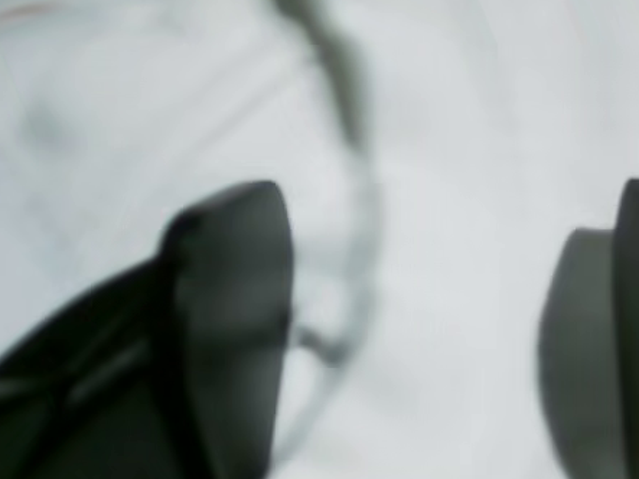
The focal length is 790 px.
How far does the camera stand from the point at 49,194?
15.1 cm

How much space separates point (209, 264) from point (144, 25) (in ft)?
0.343

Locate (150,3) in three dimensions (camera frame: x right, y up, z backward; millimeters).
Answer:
(-35, 51, -184)

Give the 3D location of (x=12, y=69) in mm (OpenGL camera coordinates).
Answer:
(-58, 33, -170)

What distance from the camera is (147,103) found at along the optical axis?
165 mm

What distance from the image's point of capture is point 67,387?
0.074m

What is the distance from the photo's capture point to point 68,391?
0.244 ft

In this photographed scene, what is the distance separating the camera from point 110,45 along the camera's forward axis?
0.175 m

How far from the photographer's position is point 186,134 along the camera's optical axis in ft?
0.525

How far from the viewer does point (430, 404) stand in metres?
0.123

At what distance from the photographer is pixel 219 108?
164 millimetres

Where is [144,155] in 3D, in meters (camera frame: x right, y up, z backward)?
(-0.031, 0.015, -0.157)

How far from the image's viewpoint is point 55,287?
139mm

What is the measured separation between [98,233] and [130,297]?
0.063m

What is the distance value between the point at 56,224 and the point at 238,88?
45mm
